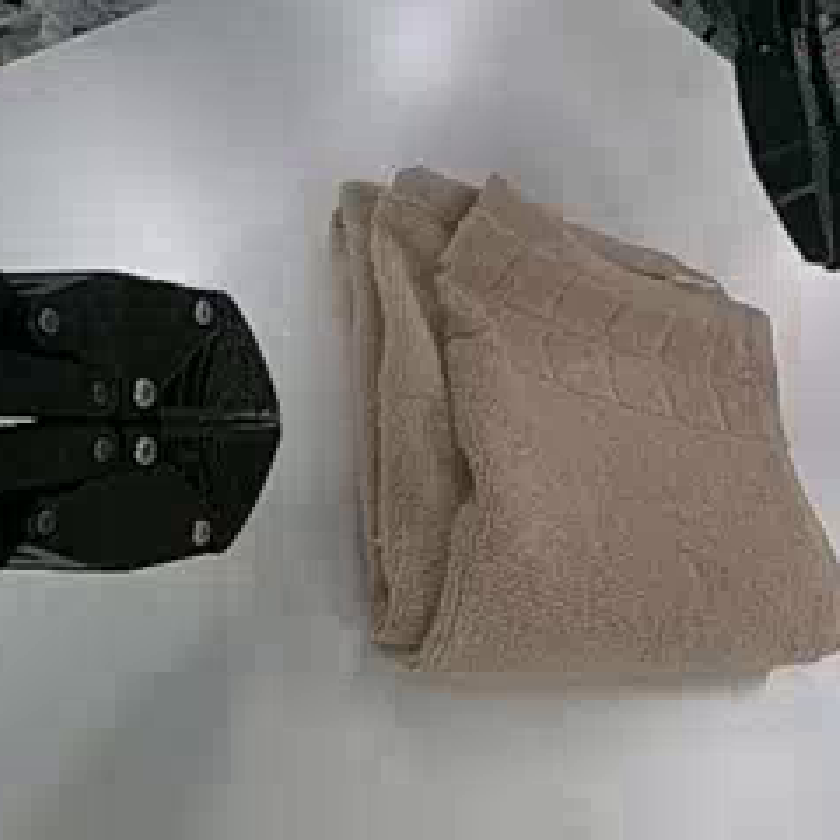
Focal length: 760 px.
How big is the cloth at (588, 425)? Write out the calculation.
Real size ≈ 17.0 cm
Opposite edges: (568, 227), (615, 672)
Apparent size = √((615 − 568)² + (672 − 227)²) = 447 px
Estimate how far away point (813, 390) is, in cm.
46.0
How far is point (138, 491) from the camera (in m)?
0.145
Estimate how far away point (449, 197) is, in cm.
29.6
